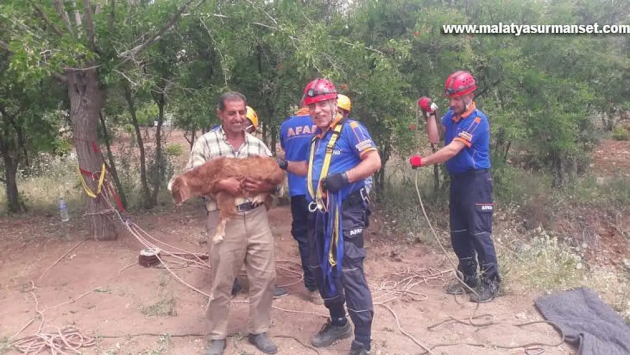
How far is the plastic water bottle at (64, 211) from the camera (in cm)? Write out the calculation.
Edges: (61, 197), (65, 221)
Physical size ≈ 32.9 cm
Apparent size = √((65 − 61)² + (221 − 197)²) = 24 px
Focal length ≈ 480 px
Distance = focal length × physical size ÷ apparent size = 480 × 32.9 ÷ 24 = 658.0 cm
